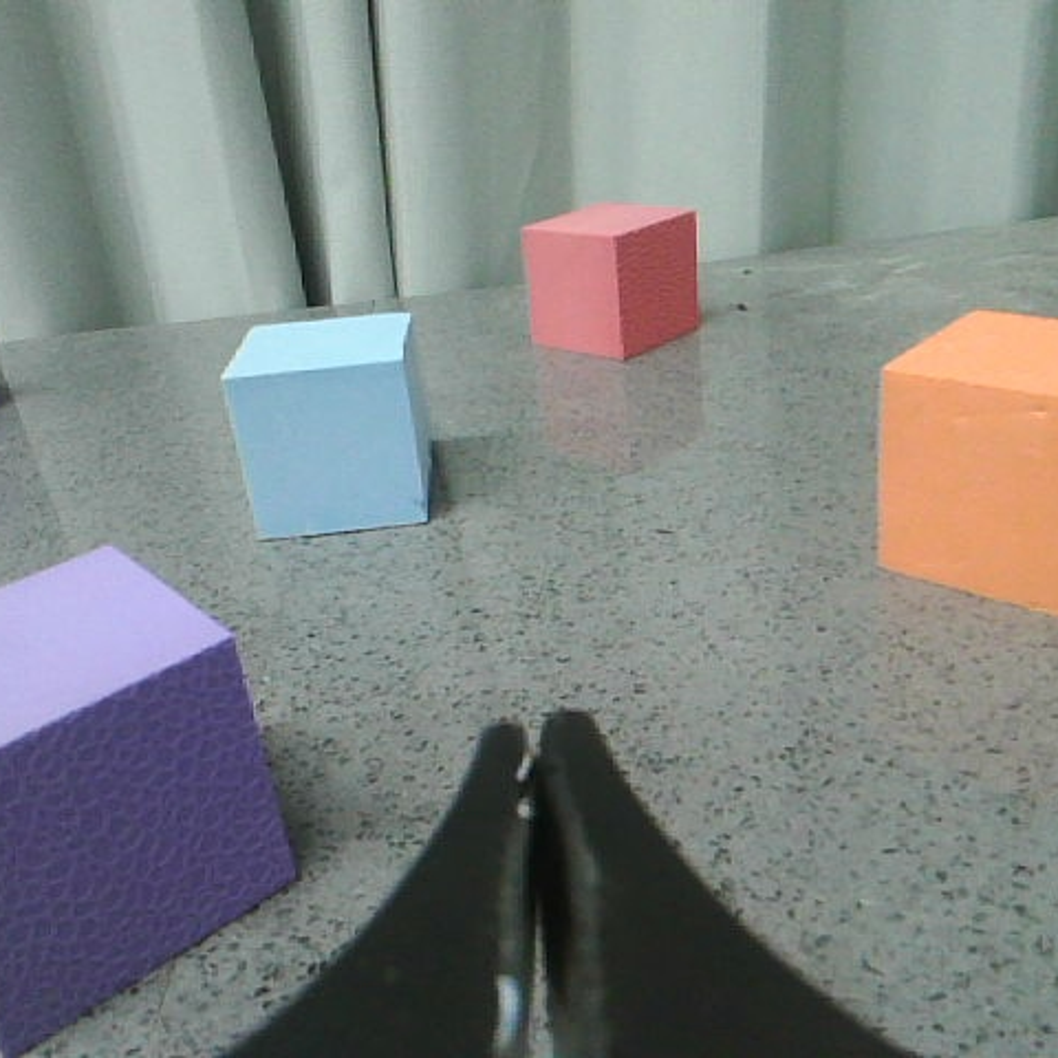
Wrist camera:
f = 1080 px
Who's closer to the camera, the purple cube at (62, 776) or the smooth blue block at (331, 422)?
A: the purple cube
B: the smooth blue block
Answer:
A
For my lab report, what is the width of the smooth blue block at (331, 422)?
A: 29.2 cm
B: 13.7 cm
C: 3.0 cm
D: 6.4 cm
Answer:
D
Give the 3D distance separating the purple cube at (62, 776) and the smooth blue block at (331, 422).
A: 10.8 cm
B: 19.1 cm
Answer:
B
